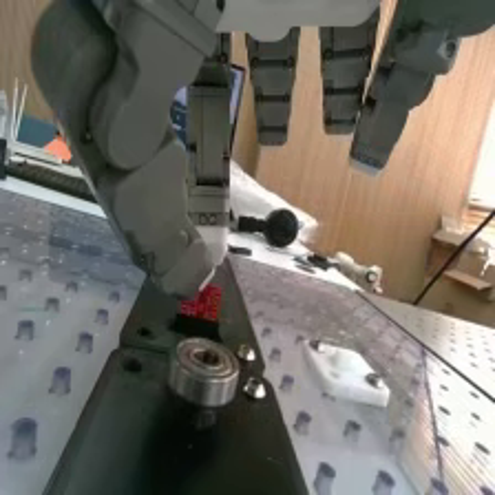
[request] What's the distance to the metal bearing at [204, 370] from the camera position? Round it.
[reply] 10 cm from the camera.
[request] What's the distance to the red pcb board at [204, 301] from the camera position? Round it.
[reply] 15 cm from the camera.
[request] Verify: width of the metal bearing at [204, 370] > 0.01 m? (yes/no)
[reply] Yes
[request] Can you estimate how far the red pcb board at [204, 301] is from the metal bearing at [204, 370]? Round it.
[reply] 6 cm or so.
